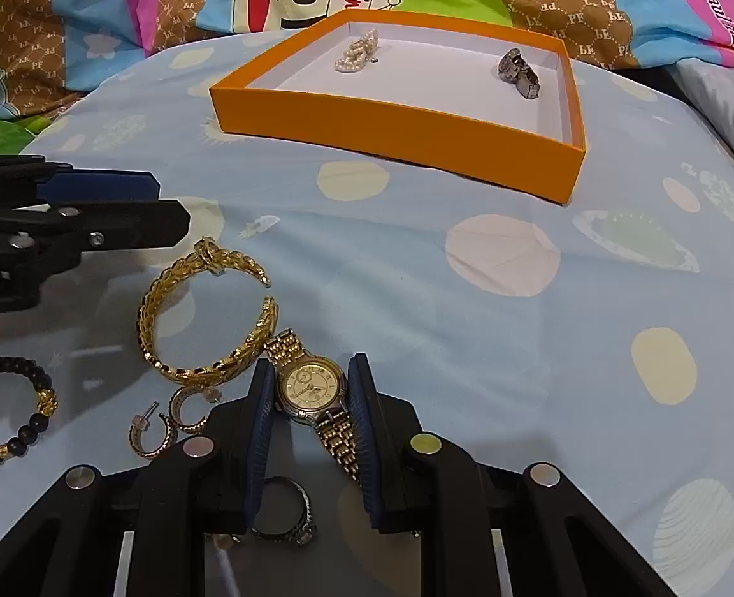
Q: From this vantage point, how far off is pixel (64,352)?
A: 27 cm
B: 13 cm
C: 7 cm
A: B
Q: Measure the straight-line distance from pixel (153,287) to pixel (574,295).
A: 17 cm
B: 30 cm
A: A
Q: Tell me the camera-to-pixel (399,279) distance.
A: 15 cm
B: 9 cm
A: A
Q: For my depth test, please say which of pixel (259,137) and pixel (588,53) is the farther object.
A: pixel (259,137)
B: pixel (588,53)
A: B
